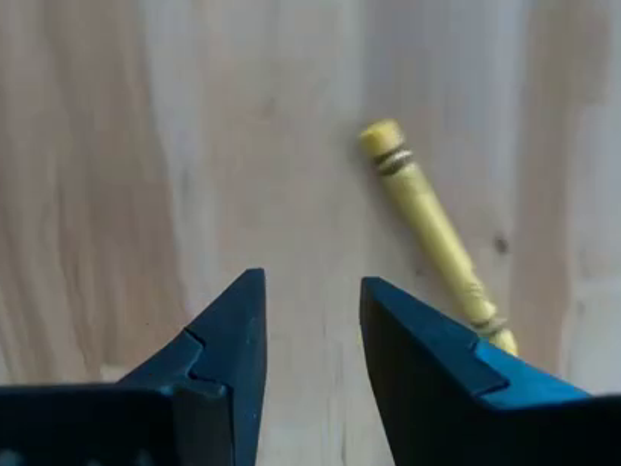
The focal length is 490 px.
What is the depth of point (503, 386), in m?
0.061
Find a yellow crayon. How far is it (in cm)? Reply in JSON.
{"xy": [430, 228], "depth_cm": 14.5}
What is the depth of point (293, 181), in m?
0.145
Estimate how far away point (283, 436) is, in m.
0.169
